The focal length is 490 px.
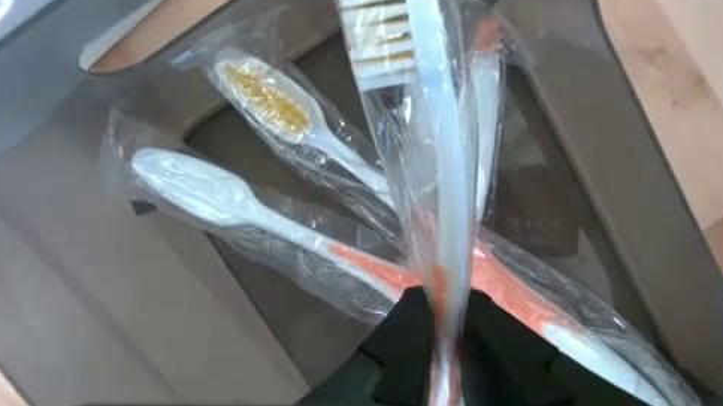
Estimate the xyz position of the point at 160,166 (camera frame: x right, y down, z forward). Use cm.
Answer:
(-6.3, -1.1, 15.9)

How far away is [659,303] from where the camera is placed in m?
0.156

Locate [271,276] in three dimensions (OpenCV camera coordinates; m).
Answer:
(-0.032, 0.026, 0.174)

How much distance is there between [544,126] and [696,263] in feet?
0.228

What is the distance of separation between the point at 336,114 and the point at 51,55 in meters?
0.092

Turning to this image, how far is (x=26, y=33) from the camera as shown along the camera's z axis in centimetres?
15.5

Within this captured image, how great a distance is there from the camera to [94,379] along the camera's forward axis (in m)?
0.193

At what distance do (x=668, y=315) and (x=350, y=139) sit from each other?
4.85 inches

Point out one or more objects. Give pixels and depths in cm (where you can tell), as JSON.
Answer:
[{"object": "wrapped white-and-orange toothbrush", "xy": [414, 179]}, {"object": "grey bin", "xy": [117, 254], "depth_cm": 18.1}]

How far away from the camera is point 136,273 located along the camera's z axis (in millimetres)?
181

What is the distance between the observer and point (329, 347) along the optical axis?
175 mm

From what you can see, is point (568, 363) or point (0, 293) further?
point (0, 293)

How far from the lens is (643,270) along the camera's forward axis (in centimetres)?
15.5

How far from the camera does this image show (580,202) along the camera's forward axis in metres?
0.154

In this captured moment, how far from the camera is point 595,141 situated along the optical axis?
15.0cm

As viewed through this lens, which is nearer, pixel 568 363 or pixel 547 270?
pixel 568 363

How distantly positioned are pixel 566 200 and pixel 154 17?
5.74 inches

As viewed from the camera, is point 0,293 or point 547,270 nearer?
point 547,270
